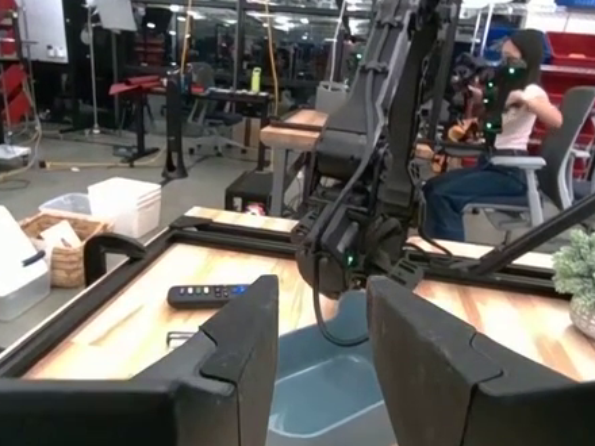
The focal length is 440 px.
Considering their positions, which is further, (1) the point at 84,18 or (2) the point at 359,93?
(1) the point at 84,18

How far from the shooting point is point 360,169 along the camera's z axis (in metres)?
0.435

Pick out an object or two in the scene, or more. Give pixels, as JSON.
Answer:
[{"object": "seated person", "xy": [511, 122]}]

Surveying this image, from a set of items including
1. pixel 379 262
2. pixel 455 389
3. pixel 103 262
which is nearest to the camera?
pixel 455 389

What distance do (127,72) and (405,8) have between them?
14.104 ft

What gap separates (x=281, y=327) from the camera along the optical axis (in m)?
0.546

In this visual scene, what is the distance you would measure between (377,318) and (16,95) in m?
4.688

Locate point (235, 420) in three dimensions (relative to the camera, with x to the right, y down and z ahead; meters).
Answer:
(-0.009, 0.027, 0.060)

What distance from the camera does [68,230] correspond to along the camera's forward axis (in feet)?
7.109

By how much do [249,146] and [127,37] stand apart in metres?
1.564

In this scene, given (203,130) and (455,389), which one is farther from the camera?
(203,130)

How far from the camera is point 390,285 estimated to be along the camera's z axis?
9.8 cm

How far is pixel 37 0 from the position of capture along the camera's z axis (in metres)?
3.616

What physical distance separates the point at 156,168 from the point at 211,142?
741mm

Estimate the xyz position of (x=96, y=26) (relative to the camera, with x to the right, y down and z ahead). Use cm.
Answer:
(-185.2, -181.4, 394.6)

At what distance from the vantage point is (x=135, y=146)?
4240 millimetres

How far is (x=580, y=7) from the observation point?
3.372 m

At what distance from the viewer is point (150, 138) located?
446.8 centimetres
